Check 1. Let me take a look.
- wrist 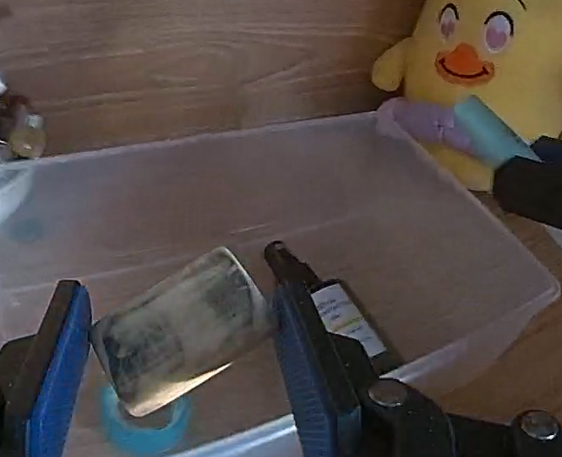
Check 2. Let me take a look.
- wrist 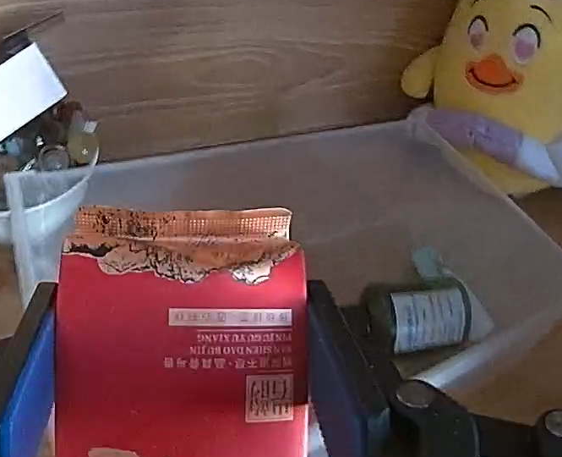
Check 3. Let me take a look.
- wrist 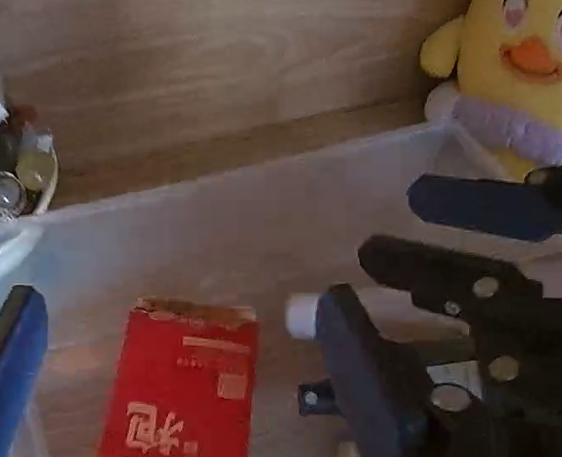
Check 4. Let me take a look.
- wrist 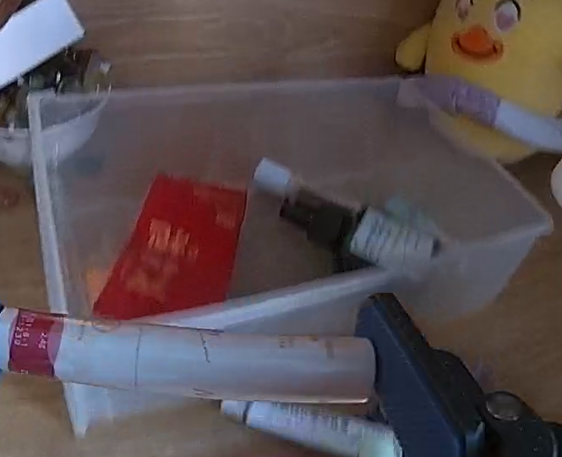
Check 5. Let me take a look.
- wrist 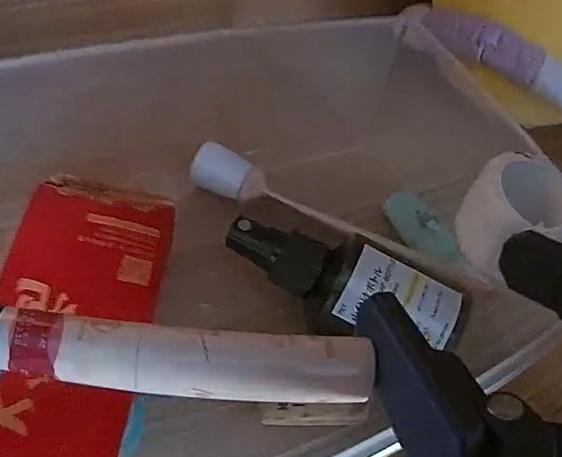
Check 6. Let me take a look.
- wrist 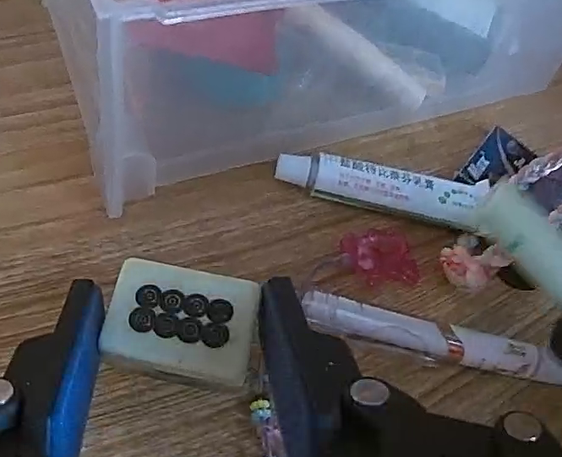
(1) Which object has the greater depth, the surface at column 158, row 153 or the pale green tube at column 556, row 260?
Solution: the surface at column 158, row 153
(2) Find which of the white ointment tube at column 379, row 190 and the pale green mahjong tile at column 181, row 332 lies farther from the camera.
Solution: the white ointment tube
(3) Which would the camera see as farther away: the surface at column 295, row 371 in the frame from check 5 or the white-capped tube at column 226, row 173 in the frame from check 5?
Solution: the white-capped tube at column 226, row 173 in the frame from check 5
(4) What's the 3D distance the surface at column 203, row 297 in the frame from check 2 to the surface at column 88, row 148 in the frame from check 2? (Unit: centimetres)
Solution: 20.2 cm
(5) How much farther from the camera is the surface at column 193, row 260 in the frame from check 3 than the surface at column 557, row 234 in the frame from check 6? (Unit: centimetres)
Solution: 10.3 cm
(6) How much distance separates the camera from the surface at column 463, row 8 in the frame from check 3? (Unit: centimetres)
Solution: 37.2 cm
